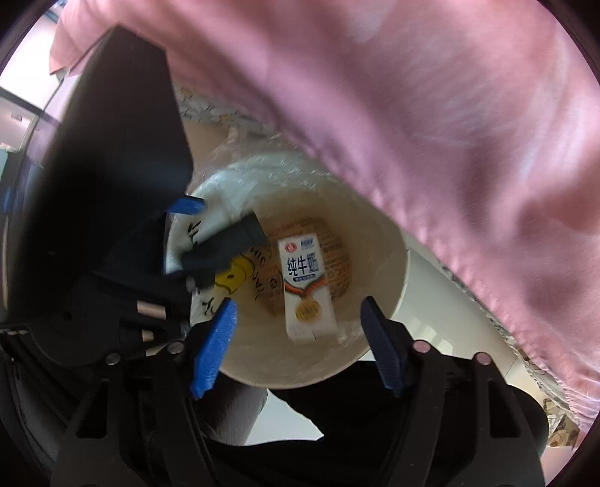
> Quick one: depth of point (x=420, y=353)? Use inches.
2.7
> How far into the scene is point (x=428, y=356), counting from the camera? Use inches.
2.6
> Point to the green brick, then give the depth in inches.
Not visible
